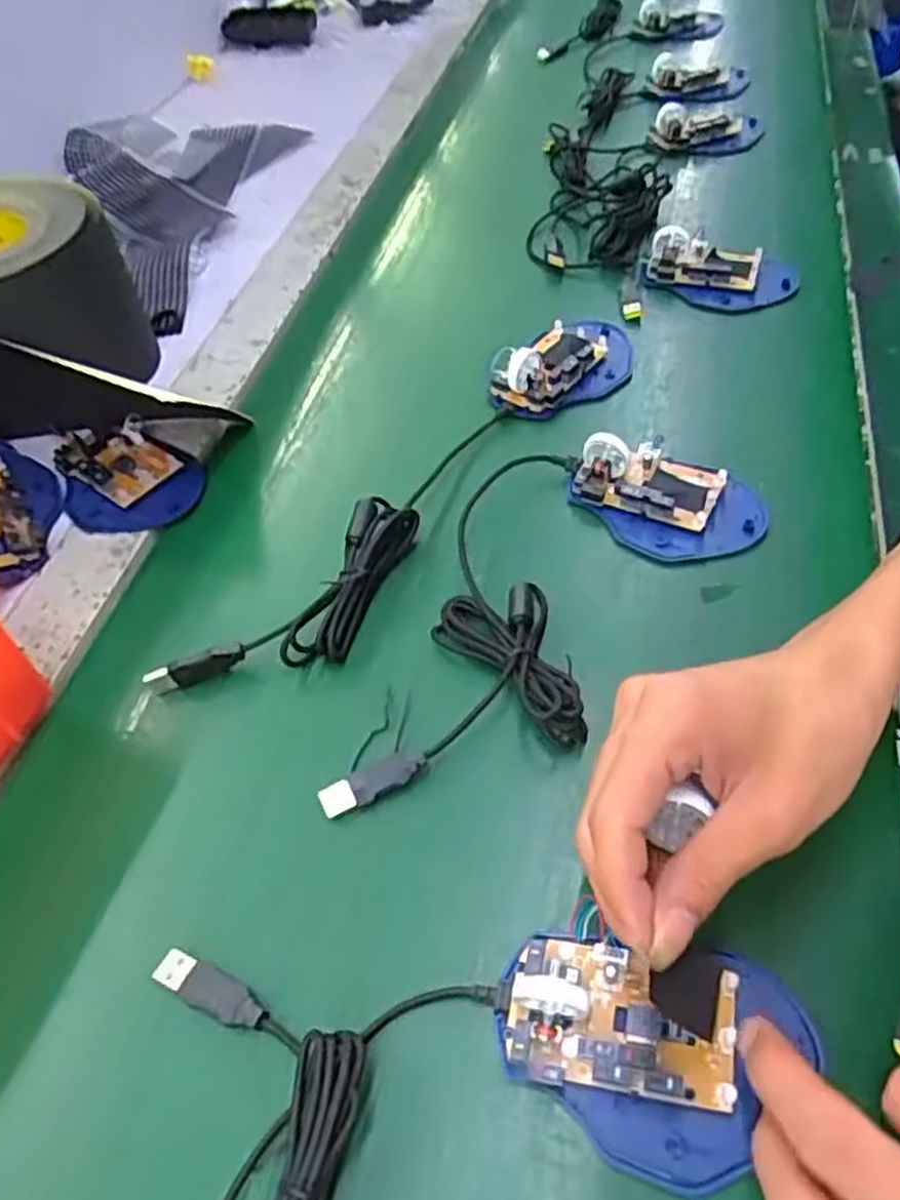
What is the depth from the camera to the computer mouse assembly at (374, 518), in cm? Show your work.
Edges: (192, 687), (599, 321)
True span parallel to the image plane ≈ 31.4 cm
Apparent span = √((599 - 192)² + (687 - 321)²) = 547 px
Focal length ≈ 800 px
Distance from the camera = focal length · true span / apparent span = 800 · 31.4 / 547 = 45.9 cm
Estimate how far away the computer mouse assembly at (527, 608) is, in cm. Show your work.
Edges: (653, 445), (328, 819)
True span parallel to the image plane ≈ 24.8 cm
Apparent span = √((653 - 328)² + (819 - 445)²) = 495 px
Distance from the camera = focal length · true span / apparent span = 800 · 24.8 / 495 = 40.1 cm
